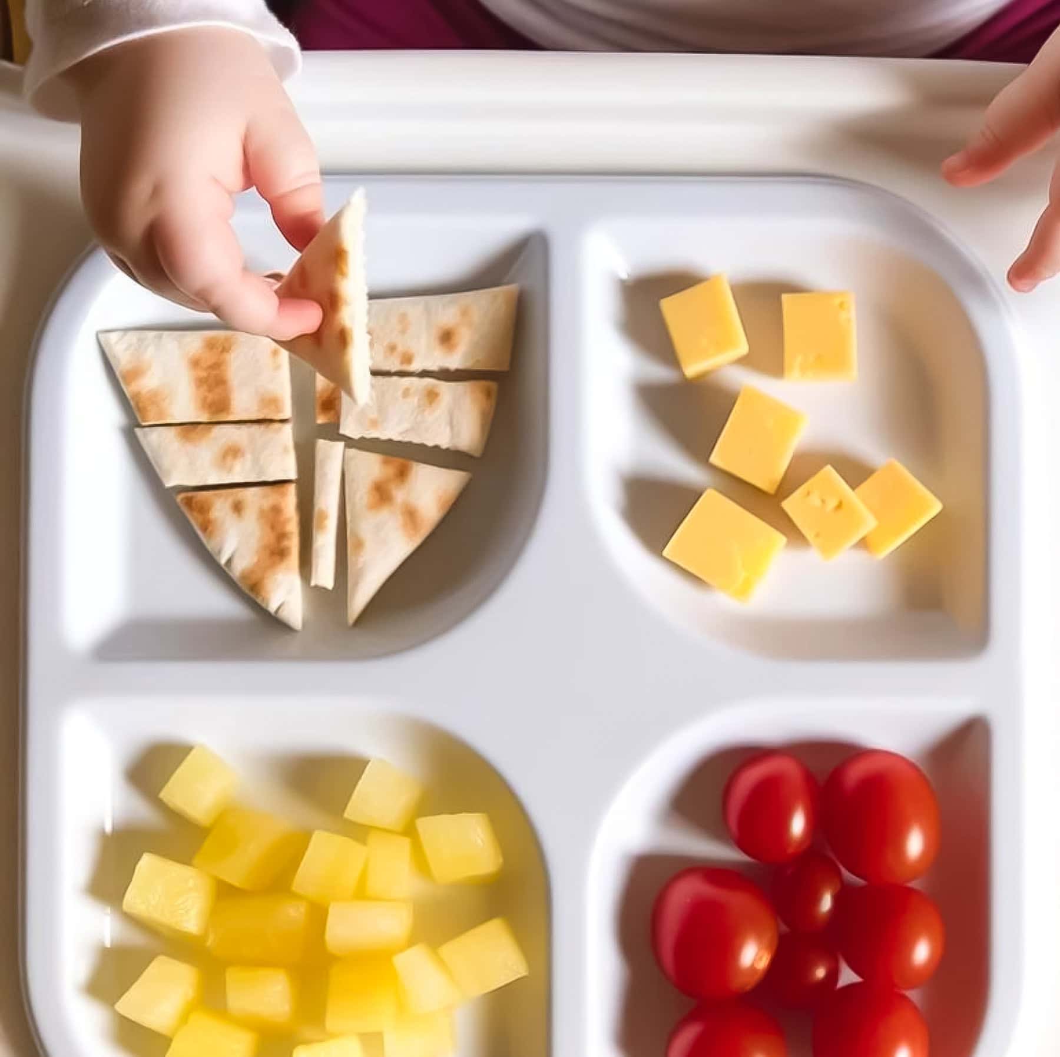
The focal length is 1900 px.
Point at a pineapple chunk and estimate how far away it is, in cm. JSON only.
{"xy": [248, 848], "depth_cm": 41.9}
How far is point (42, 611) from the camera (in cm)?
41.2
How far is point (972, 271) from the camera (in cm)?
41.5
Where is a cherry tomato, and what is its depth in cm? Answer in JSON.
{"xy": [881, 818], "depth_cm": 41.0}
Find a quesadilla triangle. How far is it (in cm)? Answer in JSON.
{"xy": [338, 300], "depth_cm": 36.4}
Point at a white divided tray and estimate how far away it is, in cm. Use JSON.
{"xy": [551, 601], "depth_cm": 41.6}
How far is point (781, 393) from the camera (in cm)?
42.7
